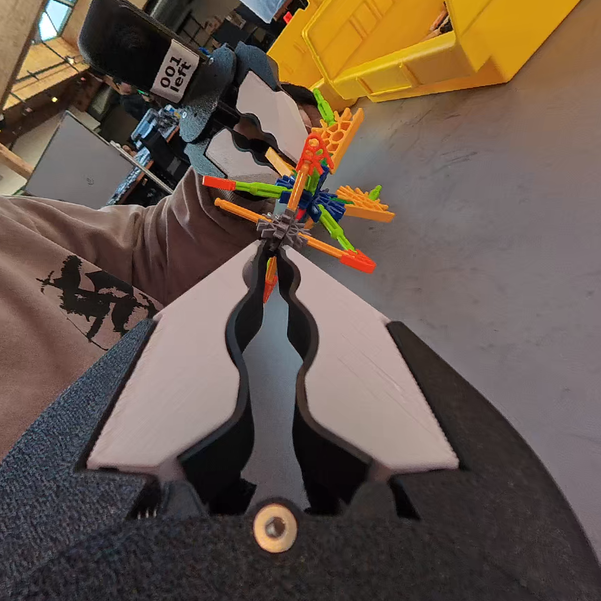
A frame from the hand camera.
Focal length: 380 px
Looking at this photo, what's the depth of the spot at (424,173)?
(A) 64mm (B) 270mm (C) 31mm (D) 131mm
B
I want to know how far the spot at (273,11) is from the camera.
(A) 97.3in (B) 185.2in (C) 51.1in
A
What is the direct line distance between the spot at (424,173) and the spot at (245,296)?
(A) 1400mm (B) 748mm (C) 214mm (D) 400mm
C
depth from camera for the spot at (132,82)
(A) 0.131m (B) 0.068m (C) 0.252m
C
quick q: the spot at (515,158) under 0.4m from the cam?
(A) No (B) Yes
B
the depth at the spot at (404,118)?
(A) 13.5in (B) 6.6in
A
